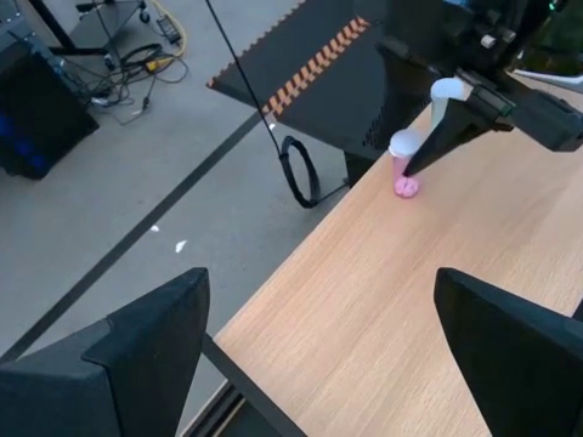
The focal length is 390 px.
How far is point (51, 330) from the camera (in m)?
1.558
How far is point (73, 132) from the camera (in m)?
2.162
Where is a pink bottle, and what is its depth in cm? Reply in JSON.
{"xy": [406, 138], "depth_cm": 30.8}
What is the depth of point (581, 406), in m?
0.061
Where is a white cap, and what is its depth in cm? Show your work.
Pixel: (447, 89)
Opposite edges: (431, 88), (463, 88)
Span in the image = 463 - 431 = 32 px
Actual span ≈ 2.0 cm
Depth = focal length * actual span / span in the image = 390 * 2.0 / 32 = 24.4 cm
